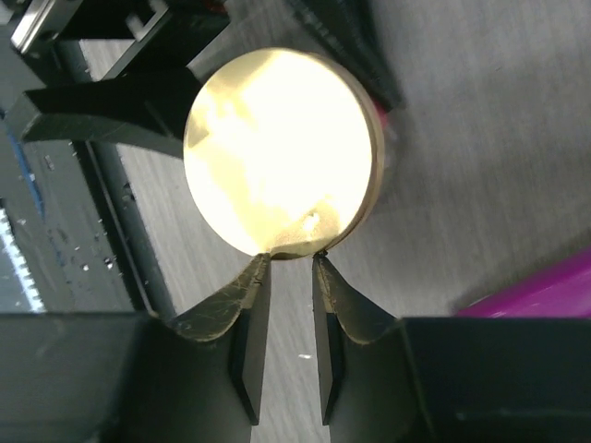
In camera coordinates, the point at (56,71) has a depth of 0.27 metres.
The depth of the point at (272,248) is 0.15 metres.
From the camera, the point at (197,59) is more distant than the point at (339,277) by 0.10 metres.
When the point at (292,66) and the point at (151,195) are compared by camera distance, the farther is the point at (151,195).
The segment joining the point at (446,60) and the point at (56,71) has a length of 0.27 metres.
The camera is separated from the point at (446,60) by 0.17 metres.
